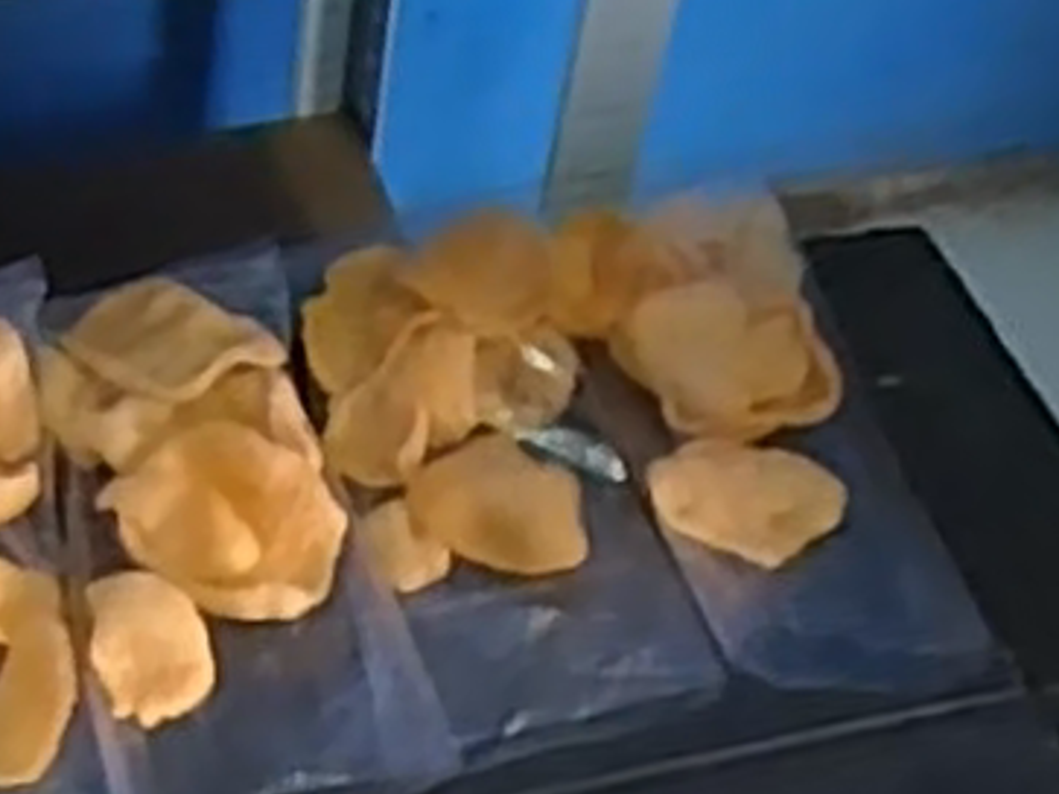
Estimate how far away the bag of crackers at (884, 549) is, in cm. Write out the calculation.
Edge pixels: (669, 197), (916, 707)
True span ~ 16.9 cm
Span in pixels = sqrt((916 - 669)**2 + (707 - 197)**2) = 567 px
Focal length ~ 2110 px
Distance from the camera = focal length * true span / span in pixels = 2110 * 16.9 / 567 = 62.9 cm
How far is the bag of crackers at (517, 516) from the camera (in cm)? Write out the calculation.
Edge pixels: (418, 242), (579, 730)
True span ~ 15.0 cm
Span in pixels = sqrt((579 - 418)**2 + (730 - 242)**2) = 514 px
Distance from the camera = focal length * true span / span in pixels = 2110 * 15.0 / 514 = 61.6 cm
